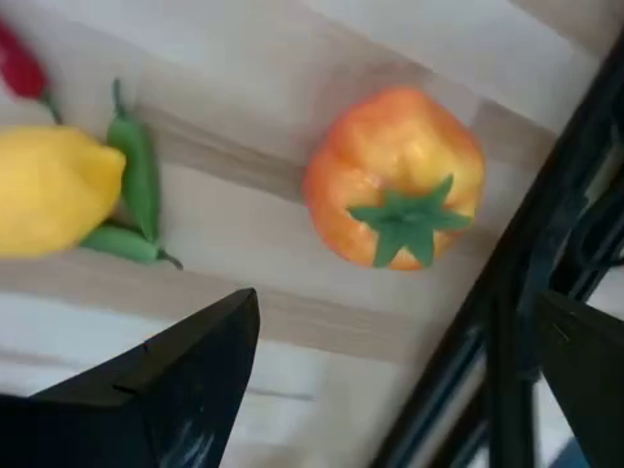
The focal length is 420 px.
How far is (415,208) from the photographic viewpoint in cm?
16.9

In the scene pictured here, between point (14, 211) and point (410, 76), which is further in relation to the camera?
point (410, 76)

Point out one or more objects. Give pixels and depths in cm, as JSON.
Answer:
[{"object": "pepper", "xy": [391, 176], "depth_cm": 16.5}]

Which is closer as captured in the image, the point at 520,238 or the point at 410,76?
the point at 410,76

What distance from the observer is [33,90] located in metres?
0.18

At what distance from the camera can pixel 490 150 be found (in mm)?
229

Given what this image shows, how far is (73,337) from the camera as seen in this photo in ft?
0.79

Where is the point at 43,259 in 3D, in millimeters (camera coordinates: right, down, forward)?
(-131, 13, 220)

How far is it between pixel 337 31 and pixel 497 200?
13.4cm

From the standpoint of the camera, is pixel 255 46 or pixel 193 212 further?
pixel 193 212

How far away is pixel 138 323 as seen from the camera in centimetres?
24.4

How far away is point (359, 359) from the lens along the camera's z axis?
0.28 meters

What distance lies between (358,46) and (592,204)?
16.6 cm

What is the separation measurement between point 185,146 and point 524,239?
0.19m

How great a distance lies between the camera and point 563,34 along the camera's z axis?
0.677ft

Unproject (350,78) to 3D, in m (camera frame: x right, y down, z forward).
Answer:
(0.019, -0.075, 0.202)

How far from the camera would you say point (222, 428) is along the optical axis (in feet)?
0.29

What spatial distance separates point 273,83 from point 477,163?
10.0 cm
